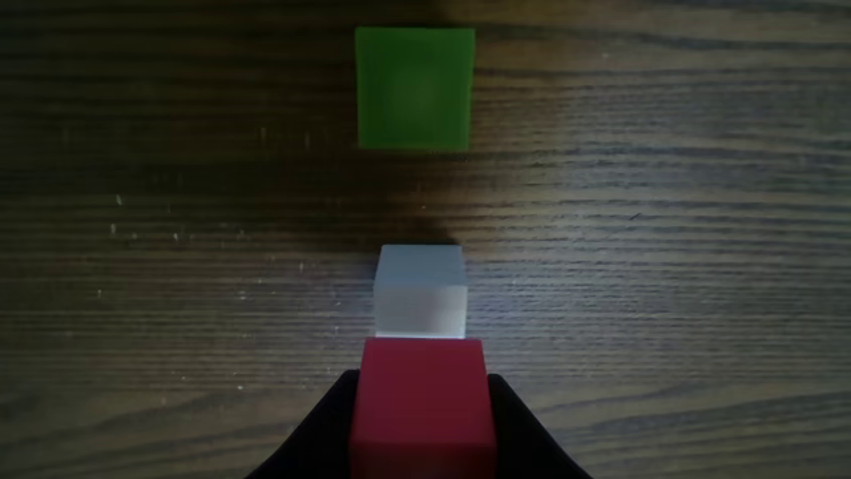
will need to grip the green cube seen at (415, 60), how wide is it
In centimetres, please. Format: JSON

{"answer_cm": 2.5}

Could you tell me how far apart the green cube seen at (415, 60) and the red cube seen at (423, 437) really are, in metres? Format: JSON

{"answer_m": 0.074}

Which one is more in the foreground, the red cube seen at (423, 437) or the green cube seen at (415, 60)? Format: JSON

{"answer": "red cube"}

